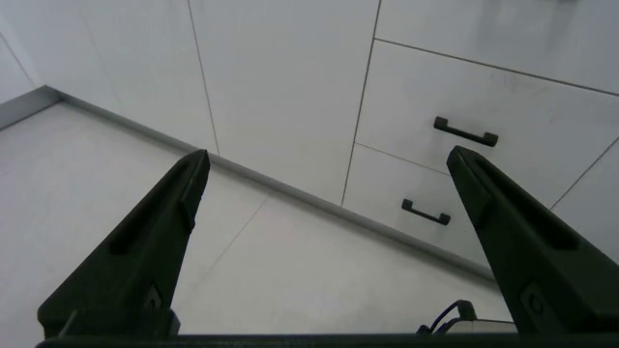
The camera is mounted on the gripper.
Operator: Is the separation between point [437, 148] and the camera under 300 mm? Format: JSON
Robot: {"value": false}
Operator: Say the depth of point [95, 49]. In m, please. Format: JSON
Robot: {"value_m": 0.861}
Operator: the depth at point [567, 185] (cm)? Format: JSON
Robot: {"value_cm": 50.6}
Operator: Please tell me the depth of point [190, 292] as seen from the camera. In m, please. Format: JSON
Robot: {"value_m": 0.737}
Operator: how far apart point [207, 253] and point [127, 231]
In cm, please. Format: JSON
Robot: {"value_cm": 77.0}
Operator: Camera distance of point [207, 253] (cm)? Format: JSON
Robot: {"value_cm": 80.6}
